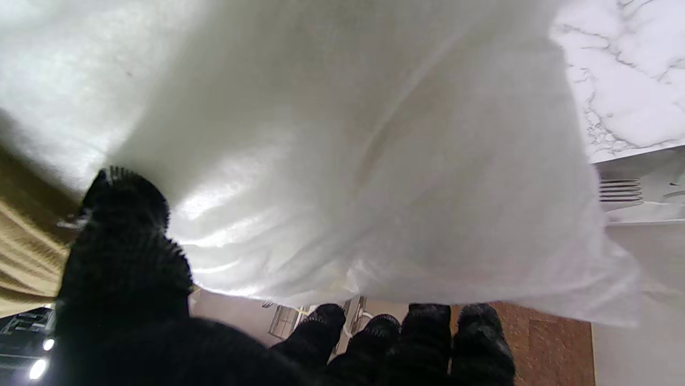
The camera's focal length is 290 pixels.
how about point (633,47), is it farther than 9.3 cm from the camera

yes

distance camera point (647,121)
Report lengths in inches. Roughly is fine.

11 in

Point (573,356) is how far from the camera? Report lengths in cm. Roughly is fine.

31 cm

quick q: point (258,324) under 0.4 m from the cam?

no

